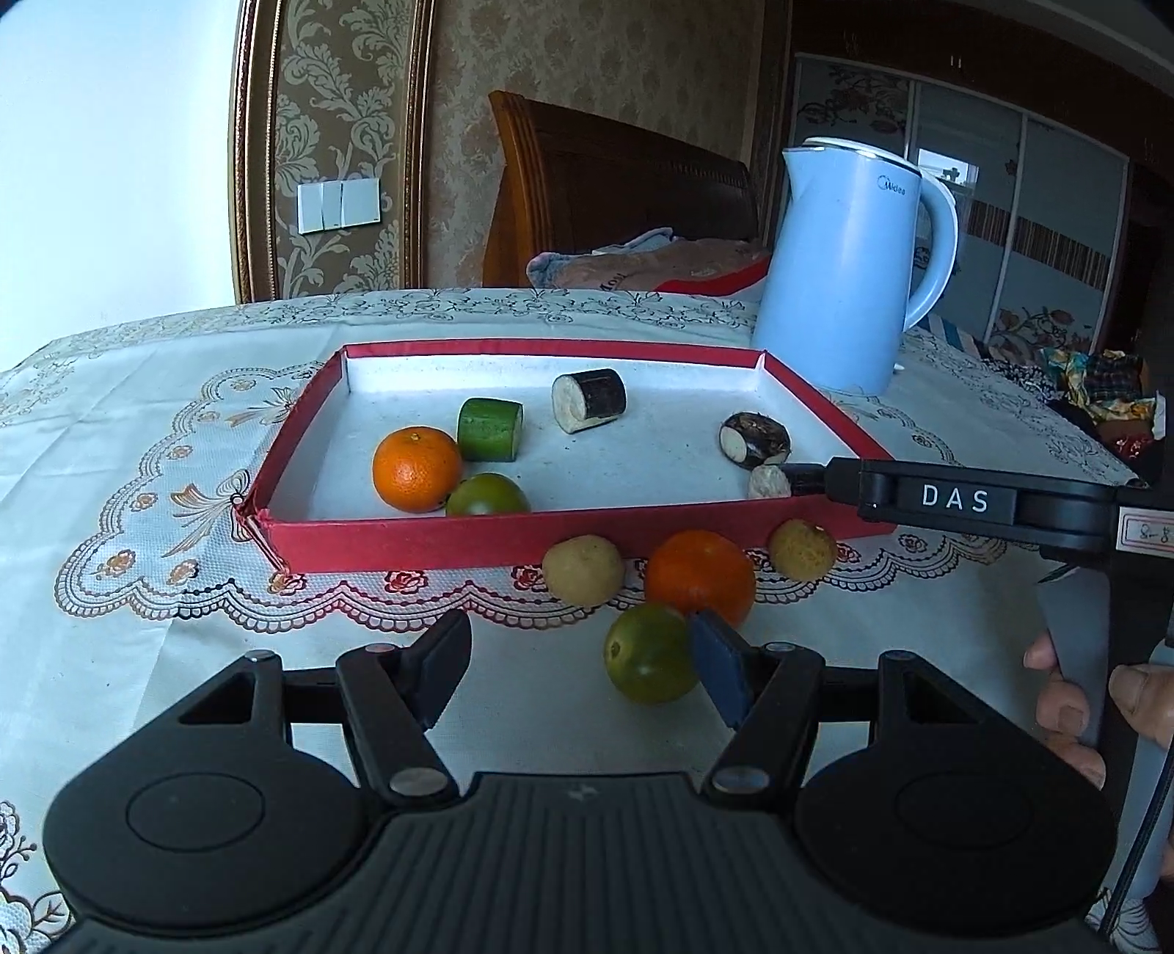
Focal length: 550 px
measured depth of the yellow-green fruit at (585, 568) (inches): 8.0
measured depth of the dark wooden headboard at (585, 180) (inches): 51.0
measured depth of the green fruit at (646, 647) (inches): 6.7
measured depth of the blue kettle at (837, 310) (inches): 17.3
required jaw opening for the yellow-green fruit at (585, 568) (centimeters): 3.0
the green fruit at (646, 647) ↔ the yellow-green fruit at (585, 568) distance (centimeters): 4.4
